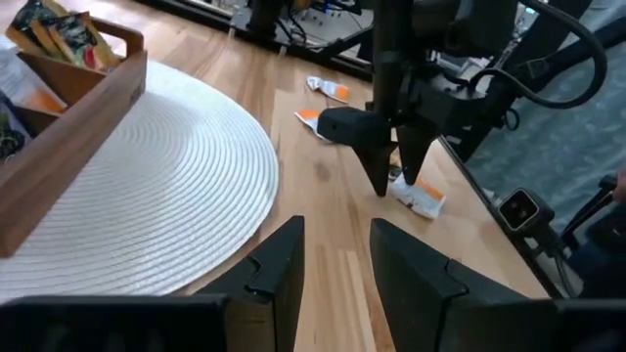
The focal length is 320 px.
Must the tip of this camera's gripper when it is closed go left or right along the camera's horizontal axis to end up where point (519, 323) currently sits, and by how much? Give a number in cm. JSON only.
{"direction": "right", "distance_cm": 1.7}

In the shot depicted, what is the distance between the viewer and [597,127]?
2.048 meters

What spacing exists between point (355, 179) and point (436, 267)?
1.037 feet

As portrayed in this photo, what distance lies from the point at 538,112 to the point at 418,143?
2727mm

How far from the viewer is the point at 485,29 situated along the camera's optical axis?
9.54 inches

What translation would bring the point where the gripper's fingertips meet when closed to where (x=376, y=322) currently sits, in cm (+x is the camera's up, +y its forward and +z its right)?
(-8.9, 12.8, 3.6)

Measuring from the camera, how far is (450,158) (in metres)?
0.551

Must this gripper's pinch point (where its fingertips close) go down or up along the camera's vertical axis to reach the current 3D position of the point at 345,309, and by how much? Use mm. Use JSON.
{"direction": "down", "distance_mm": 79}

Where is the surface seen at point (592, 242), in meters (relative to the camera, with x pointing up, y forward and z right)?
(-0.284, 1.403, 1.241)

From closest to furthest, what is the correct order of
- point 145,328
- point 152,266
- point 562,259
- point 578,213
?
point 145,328 < point 152,266 < point 562,259 < point 578,213

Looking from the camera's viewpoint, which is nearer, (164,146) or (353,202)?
(164,146)

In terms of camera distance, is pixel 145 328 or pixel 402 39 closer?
pixel 145 328

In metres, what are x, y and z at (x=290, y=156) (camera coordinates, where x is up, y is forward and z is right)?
(0.026, 0.373, -0.030)

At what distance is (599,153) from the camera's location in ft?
6.621

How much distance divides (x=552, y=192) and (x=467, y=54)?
265.8cm

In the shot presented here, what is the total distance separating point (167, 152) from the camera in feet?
0.988

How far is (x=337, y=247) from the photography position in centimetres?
28.4

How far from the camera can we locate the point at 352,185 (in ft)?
1.222

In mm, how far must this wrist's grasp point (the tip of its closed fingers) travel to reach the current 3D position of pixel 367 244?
200

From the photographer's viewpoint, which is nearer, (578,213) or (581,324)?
(581,324)

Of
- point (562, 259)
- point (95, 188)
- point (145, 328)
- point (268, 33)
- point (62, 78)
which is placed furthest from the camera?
point (268, 33)

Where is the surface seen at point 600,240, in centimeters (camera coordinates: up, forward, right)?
(-26.9, 137.5, 125.0)

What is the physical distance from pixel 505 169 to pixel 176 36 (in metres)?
2.968

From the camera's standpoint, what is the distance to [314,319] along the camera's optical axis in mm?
222

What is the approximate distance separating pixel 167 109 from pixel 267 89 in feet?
0.605

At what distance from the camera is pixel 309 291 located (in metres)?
0.238

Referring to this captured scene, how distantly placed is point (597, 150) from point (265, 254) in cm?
269.8
